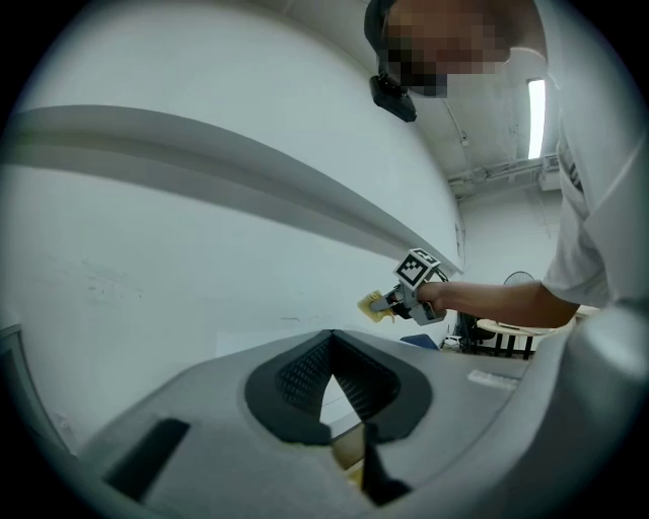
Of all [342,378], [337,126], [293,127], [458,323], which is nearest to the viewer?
[342,378]

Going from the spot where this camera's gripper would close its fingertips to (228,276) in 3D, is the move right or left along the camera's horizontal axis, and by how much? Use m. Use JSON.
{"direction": "left", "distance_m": 0.315}

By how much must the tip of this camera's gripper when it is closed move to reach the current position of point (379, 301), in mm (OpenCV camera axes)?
(127, 56, 258)

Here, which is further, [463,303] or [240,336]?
[240,336]

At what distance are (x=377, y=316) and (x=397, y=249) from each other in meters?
0.75

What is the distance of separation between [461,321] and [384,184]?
10.014 ft

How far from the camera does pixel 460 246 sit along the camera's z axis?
225.5cm

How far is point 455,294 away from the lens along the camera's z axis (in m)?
0.26

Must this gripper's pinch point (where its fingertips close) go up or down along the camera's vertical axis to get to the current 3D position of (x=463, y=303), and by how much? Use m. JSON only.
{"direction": "down", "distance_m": 0.040}

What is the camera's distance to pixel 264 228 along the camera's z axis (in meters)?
0.51

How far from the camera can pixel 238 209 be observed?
455mm

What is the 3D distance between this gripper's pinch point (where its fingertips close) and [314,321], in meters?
0.54

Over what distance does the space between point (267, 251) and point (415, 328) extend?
4.510 feet

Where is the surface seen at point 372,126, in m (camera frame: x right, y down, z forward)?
(0.271, -0.780, 0.713)

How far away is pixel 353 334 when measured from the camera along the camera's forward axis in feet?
0.33

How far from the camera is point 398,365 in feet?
0.20

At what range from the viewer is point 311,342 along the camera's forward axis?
0.298 feet

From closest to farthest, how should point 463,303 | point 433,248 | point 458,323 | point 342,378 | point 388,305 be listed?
point 342,378 → point 463,303 → point 388,305 → point 433,248 → point 458,323

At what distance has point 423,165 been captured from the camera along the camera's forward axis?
1.22m

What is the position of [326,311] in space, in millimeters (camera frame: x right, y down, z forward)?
(-2, 230, 639)

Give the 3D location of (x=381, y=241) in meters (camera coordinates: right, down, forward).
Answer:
(0.341, -0.104, 0.910)

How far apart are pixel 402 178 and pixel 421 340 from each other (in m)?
1.08

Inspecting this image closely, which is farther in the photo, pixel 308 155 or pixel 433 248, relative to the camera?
pixel 433 248

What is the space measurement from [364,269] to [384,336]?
0.49 meters

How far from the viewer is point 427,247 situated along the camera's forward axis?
3.772 ft

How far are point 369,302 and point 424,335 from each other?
0.89 m

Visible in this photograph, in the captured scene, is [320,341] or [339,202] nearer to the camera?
[320,341]
